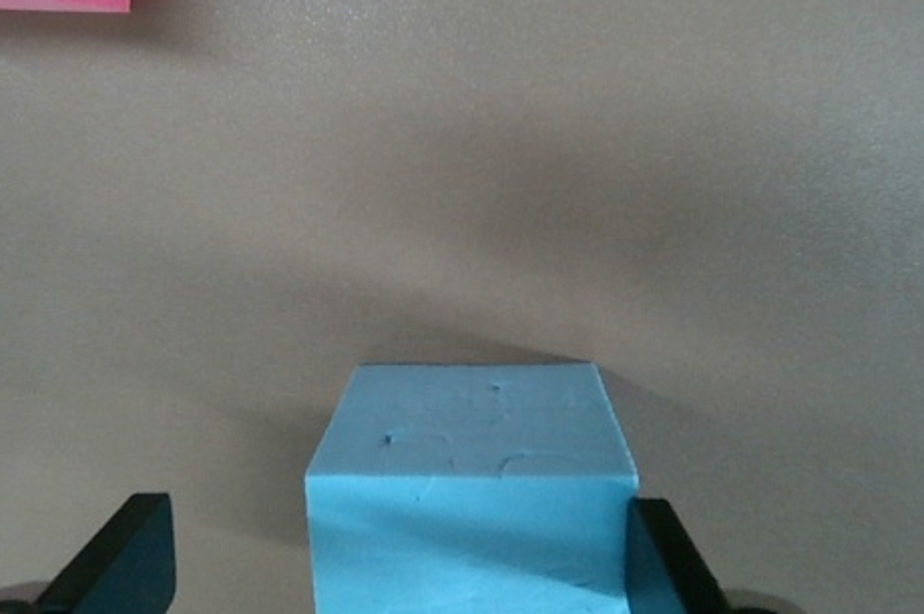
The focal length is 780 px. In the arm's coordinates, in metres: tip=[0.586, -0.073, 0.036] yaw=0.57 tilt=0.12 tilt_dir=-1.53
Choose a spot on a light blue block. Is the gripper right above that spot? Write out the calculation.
Light blue block: pixel (471, 488)
Going straight down, the gripper lands at: (399, 541)
Offset right in the picture ≈ 0.016 m
Offset up in the picture ≈ 0.022 m
Picture right, in the arm's axes = (cos(yaw), sin(yaw)) = (cos(0.57), sin(0.57)) = (0.842, 0.540)
Picture up, in the arm's axes = (-sin(yaw), cos(yaw)) = (-0.540, 0.842)
Move = offset right × picture right + offset up × picture up = 0.016 × (0.842, 0.540) + 0.022 × (-0.540, 0.842) = (0.002, 0.027) m
Goal = tip + move = (0.586, -0.073) + (0.002, 0.027) = (0.588, -0.046) m
Length of the move = √(0.002² + 0.027²) = 0.027 m
Lined up (within 0.02 m)? 0.027 ≥ 0.02, so no
